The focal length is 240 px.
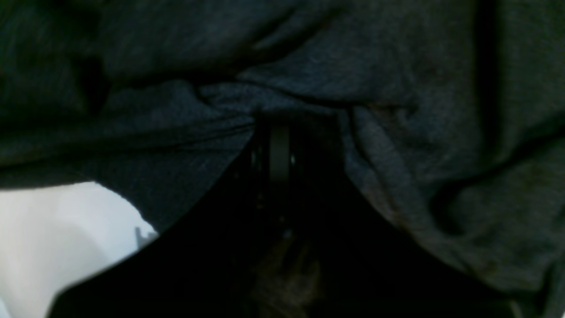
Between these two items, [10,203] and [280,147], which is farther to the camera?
[10,203]

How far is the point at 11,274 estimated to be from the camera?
0.473 feet

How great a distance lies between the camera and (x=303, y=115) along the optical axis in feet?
0.334

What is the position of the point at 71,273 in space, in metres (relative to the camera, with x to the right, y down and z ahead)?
(-0.125, 0.067, 0.140)

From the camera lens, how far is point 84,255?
13.6 centimetres

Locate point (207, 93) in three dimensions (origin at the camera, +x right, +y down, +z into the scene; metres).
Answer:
(-0.032, -0.028, 0.103)

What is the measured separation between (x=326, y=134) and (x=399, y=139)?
3.0 centimetres

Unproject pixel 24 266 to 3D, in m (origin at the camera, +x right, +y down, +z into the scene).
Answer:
(-0.157, 0.065, 0.143)

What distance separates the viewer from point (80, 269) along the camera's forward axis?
0.455 feet

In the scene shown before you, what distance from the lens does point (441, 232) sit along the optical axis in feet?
0.346

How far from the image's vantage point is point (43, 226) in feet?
0.444

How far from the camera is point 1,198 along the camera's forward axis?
133mm

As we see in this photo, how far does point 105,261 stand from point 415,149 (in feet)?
0.560

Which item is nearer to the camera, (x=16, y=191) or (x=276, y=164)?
(x=276, y=164)

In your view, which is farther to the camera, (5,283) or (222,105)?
(5,283)

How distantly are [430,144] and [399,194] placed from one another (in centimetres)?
2.4

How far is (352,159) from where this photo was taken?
10.2 centimetres

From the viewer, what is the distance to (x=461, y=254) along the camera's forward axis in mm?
106

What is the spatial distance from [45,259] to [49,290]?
0.075 feet
